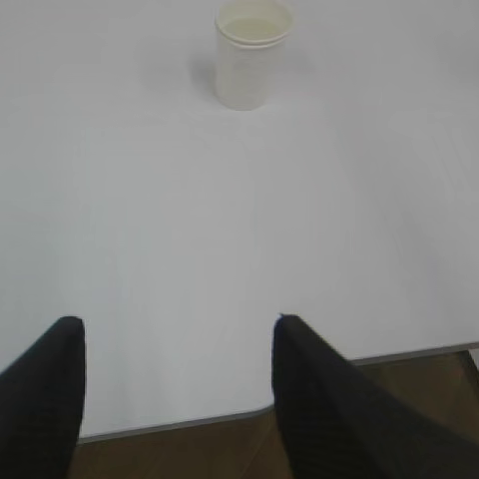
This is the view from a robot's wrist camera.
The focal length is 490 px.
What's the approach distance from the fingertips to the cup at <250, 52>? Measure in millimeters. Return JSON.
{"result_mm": 350}
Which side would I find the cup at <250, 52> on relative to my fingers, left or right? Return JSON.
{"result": "right"}
